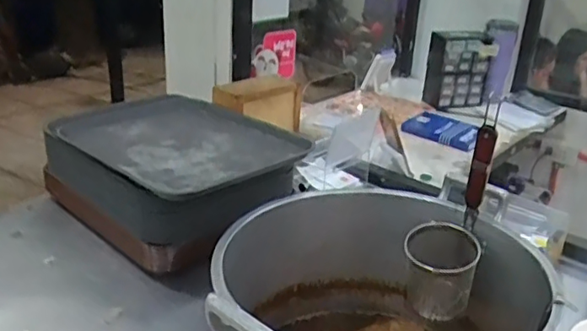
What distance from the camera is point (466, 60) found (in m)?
1.803

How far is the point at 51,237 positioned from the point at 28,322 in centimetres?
25.1

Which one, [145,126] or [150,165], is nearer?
[150,165]

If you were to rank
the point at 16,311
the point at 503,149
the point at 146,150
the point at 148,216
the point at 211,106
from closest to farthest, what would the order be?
the point at 16,311
the point at 148,216
the point at 146,150
the point at 211,106
the point at 503,149

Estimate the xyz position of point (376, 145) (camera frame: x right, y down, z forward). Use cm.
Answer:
(20.0, -4.8, 140.2)

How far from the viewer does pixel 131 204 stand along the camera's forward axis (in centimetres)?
101.9

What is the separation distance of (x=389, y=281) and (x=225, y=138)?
0.428 metres

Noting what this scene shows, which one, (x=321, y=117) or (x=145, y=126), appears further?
(x=321, y=117)

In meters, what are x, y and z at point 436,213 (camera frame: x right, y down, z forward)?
(0.250, 0.083, 1.017)

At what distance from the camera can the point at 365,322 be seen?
44.85 inches

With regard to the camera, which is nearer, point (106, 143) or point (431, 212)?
point (431, 212)

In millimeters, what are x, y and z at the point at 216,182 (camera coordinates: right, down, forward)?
(-134, 30, 1007)

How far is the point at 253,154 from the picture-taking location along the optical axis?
3.673ft

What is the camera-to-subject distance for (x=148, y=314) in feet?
3.025

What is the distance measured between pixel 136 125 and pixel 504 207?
2.440 feet

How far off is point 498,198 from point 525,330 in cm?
22.4

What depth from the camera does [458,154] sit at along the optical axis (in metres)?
1.376

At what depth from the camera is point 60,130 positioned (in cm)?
117.1

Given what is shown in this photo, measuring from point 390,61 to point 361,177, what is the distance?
0.831 meters

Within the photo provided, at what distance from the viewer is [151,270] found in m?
1.025

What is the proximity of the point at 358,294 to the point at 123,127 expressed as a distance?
0.590 m

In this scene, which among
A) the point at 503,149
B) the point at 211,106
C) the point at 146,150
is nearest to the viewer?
the point at 146,150

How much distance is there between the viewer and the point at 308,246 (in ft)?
3.630
